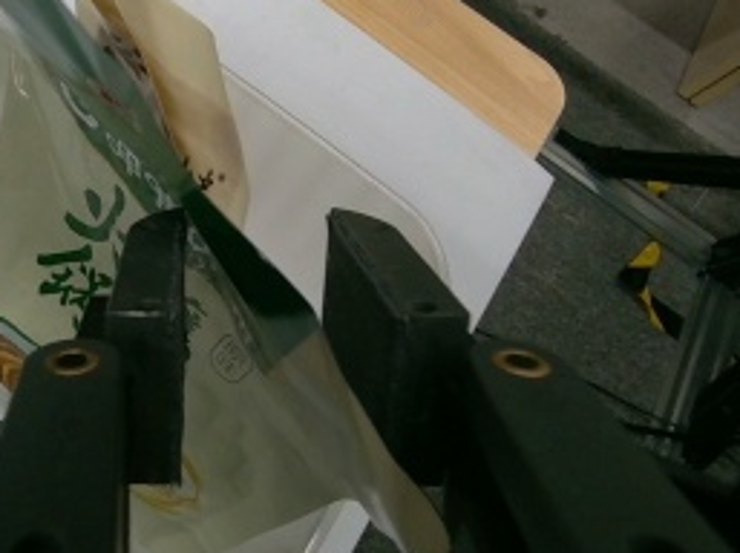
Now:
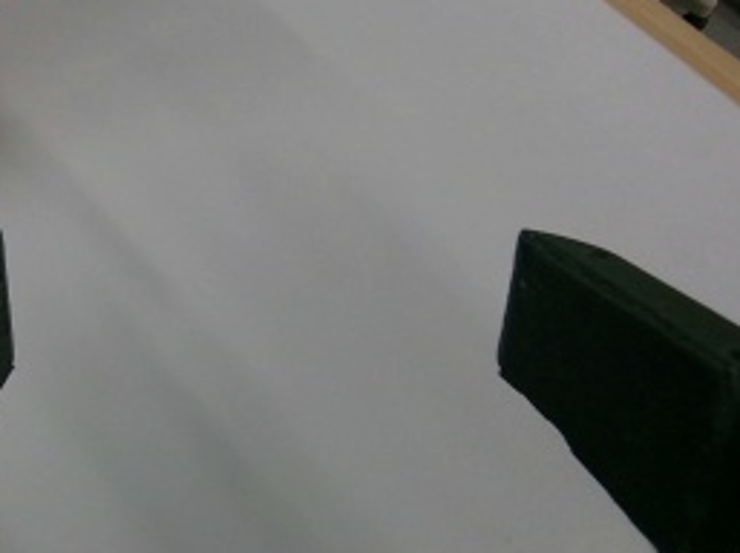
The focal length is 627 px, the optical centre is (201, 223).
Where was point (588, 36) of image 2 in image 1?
out of view
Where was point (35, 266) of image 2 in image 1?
out of view
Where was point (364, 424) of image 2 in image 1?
out of view
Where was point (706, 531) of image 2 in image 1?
on the gripper
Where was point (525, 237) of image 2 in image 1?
on the gripper
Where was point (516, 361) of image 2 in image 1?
on the gripper
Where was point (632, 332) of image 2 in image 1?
on the gripper
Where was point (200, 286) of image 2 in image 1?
out of view
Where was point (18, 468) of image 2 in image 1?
out of view
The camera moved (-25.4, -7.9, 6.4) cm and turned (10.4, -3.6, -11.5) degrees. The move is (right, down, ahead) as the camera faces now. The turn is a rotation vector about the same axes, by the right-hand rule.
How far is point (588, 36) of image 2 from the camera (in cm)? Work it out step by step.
Same point in image 1: out of view, so can't triangulate
Depth by eye ≈ 31.1 cm
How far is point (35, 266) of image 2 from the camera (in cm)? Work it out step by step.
Same point in image 1: out of view, so can't triangulate
Depth by eye ≈ 18.0 cm
